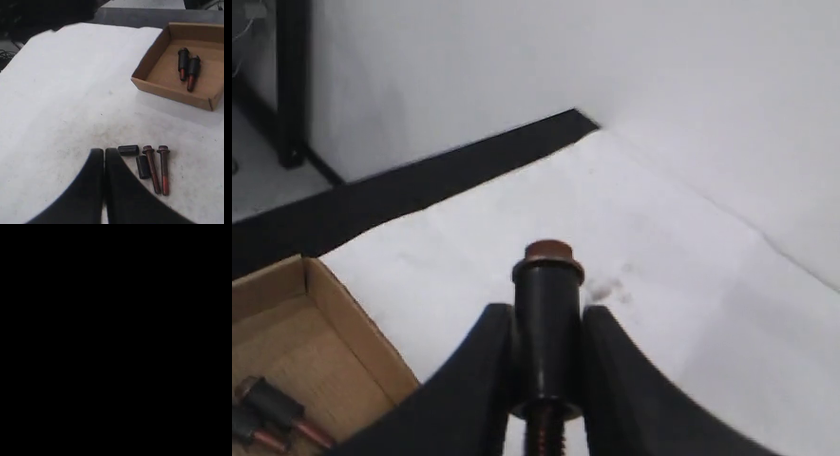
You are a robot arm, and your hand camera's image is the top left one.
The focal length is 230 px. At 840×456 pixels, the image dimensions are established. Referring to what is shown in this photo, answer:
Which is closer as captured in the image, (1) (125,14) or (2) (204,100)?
(2) (204,100)

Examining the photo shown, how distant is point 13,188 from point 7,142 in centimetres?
13.0

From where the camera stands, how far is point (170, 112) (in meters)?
0.415

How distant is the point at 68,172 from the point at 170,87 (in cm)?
25.4

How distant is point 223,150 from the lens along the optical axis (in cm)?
34.7

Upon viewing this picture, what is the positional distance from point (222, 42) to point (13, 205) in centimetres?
51.3

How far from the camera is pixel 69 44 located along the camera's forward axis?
0.674 m

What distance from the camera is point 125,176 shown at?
9.0cm

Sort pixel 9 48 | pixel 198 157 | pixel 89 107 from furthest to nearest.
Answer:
pixel 9 48
pixel 89 107
pixel 198 157

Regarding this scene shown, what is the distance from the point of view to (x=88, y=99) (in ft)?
1.708

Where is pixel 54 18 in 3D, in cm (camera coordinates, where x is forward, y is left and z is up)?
(19.6, 5.0, 8.1)

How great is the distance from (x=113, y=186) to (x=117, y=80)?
1.439 ft

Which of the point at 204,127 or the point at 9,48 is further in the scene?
the point at 9,48

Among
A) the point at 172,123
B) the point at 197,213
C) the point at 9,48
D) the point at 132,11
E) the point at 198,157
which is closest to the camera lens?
the point at 197,213

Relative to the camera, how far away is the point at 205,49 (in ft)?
1.473

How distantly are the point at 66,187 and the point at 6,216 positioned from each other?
0.142 meters

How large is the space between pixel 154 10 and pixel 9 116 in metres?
0.474

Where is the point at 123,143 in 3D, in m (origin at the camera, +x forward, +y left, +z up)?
(0.424, -0.021, -0.057)

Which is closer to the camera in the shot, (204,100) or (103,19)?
(204,100)

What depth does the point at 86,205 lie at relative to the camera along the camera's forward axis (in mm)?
70

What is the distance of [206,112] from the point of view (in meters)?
0.387

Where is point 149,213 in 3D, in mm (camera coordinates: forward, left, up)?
(66, -10, -28)

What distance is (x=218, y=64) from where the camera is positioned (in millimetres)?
421
